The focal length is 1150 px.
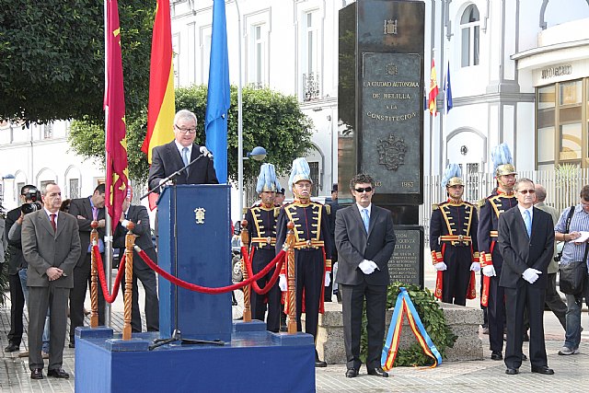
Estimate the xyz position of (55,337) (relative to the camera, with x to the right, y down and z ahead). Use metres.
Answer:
(-2.39, 1.41, 11.51)

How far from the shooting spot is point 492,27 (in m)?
32.3

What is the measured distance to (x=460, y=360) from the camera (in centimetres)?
1259

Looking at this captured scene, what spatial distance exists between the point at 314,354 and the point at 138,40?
878cm

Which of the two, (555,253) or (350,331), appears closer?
(350,331)

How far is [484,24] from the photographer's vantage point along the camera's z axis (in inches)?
1283

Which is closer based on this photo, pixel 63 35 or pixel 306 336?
pixel 306 336

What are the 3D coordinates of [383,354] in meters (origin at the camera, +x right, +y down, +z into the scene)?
(0.93, 1.66, 12.07)

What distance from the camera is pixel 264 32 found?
40.9 metres

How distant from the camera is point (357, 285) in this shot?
11305 mm

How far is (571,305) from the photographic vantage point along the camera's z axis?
43.1 feet

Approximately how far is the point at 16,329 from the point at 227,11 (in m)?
28.9

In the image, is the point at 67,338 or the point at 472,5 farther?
the point at 472,5

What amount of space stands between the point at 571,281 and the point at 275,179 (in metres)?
4.00

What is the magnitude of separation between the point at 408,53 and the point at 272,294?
3.15 m

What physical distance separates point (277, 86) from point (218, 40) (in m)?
22.3

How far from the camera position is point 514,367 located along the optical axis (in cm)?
1159

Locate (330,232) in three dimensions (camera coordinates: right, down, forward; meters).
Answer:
(0.41, 0.40, 12.85)

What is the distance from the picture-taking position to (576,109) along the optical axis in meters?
30.9

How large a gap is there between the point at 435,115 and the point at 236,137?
6.81m

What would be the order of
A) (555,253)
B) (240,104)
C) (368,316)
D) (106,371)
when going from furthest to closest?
(240,104), (555,253), (368,316), (106,371)

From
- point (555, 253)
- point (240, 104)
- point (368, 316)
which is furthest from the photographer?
point (240, 104)

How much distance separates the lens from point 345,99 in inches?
525
